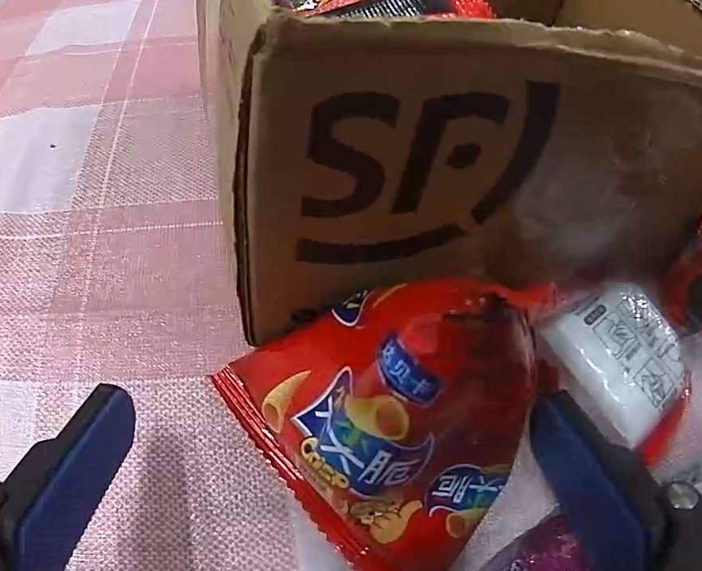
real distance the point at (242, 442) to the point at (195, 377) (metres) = 0.029
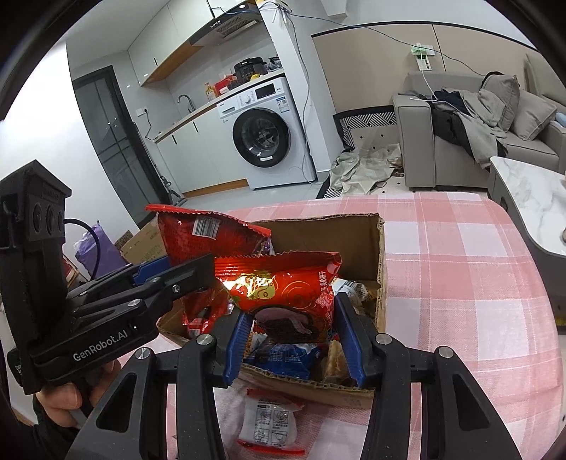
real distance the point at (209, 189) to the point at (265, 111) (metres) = 1.395
